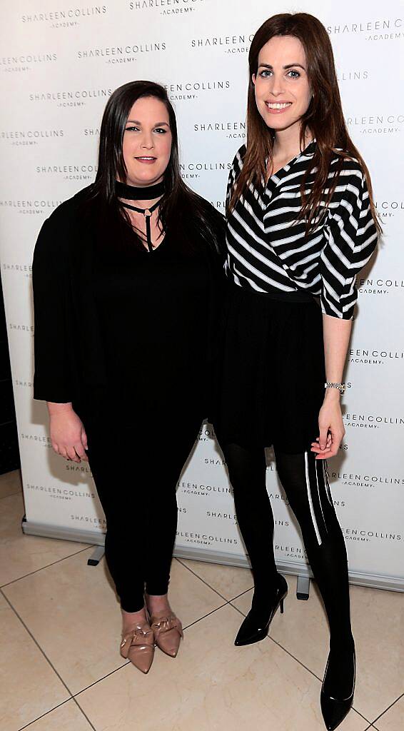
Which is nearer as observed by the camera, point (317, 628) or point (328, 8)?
point (328, 8)

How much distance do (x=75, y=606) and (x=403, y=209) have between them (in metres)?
1.66

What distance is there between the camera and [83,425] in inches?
65.5

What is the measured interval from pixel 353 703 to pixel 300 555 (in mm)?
570

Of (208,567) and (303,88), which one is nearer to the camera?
(303,88)

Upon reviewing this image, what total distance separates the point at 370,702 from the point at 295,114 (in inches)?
61.7

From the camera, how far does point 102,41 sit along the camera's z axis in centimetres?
184

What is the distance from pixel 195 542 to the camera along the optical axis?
2.33 meters

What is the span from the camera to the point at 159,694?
177cm

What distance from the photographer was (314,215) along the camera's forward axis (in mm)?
1403

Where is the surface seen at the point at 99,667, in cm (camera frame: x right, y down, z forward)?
(-31, 91, 187)

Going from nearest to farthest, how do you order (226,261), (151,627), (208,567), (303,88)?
(303,88)
(226,261)
(151,627)
(208,567)

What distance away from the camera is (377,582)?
2.16 meters

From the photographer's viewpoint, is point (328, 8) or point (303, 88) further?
point (328, 8)

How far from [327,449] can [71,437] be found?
0.68 metres

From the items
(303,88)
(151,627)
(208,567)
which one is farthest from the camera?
(208,567)

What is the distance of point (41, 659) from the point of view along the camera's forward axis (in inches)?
74.8

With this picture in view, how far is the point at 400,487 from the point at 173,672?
0.92 metres

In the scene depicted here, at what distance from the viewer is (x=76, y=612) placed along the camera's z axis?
6.88ft

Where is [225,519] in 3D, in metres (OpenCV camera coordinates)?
(0.08, 0.56, 2.26)

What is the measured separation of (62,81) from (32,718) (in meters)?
1.87

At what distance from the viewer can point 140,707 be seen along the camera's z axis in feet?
5.69

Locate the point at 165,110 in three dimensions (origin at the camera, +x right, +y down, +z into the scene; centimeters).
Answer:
(-9, -62, 150)
